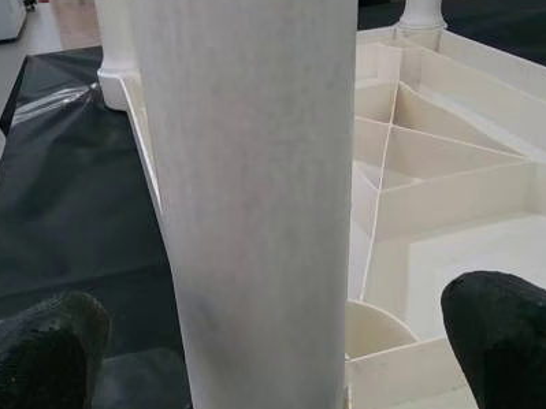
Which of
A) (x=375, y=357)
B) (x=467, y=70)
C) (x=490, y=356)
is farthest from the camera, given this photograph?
(x=467, y=70)

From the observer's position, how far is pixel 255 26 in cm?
9.2

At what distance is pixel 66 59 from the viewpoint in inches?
29.32

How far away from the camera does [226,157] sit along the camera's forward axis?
0.099 m

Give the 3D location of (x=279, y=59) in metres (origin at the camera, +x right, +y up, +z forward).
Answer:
(0.001, 0.024, 0.096)

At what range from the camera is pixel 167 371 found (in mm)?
251

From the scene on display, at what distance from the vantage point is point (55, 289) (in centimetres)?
31.3

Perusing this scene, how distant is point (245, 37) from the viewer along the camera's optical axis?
0.306ft

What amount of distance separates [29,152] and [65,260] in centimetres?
18.5

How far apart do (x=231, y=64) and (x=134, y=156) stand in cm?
38.9

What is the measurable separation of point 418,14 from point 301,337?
578 mm

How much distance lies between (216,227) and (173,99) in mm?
25

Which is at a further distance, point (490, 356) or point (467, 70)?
point (467, 70)

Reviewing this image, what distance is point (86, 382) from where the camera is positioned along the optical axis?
83 millimetres

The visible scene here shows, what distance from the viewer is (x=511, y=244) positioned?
0.327 meters

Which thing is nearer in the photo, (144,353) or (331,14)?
(331,14)

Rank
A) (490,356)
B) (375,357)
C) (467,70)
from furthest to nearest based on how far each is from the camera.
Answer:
(467,70) > (375,357) > (490,356)

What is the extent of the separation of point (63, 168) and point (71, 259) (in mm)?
138

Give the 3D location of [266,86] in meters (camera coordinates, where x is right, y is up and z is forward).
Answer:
(-0.001, 0.020, 0.097)

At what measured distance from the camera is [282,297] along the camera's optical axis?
0.345 ft

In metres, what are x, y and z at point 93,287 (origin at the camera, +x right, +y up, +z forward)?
(-0.104, -0.048, 0.314)

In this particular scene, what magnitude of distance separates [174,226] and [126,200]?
0.311 m

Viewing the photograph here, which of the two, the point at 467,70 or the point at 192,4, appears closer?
the point at 192,4
